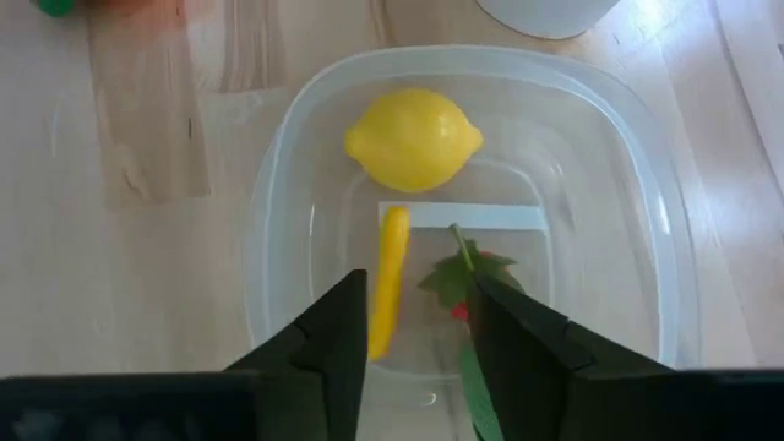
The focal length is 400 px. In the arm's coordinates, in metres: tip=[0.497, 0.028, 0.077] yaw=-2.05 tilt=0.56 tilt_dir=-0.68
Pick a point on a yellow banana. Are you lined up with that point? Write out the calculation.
Yellow banana: pixel (388, 282)
Where the gripper would land: (393, 290)
Offset right in the picture ≈ -0.002 m
Offset up in the picture ≈ 0.004 m
Picture right, in the arm's axes = (cos(yaw), sin(yaw)) = (cos(-2.05), sin(-2.05)) = (-0.461, -0.887)
Picture up, in the arm's axes = (-sin(yaw), cos(yaw)) = (0.887, -0.461)
Move = offset right × picture right + offset up × picture up = -0.002 × (-0.461, -0.887) + 0.004 × (0.887, -0.461) = (0.004, 0.000) m
Goal = tip + move = (0.497, 0.028) + (0.004, 0.000) = (0.501, 0.028) m
Distance to move = √(0.004² + 0.000²) = 0.004 m
Lined up (within 0.02 m)? 0.004 < 0.02, so yes
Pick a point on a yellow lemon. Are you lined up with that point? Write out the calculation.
Yellow lemon: pixel (410, 139)
Where the gripper would land: (393, 290)
Offset right in the picture ≈ 0.002 m
Offset up in the picture ≈ 0.057 m
Picture right, in the arm's axes = (cos(yaw), sin(yaw)) = (cos(-2.05), sin(-2.05)) = (-0.461, -0.887)
Picture up, in the arm's axes = (-sin(yaw), cos(yaw)) = (0.887, -0.461)
Move = offset right × picture right + offset up × picture up = 0.002 × (-0.461, -0.887) + 0.057 × (0.887, -0.461) = (0.050, -0.028) m
Goal = tip + move = (0.497, 0.028) + (0.050, -0.028) = (0.547, 0.000) m
Distance to move = √(0.050² + (-0.028)²) = 0.057 m
Lined up (within 0.02 m)? 0.057 ≥ 0.02, so no
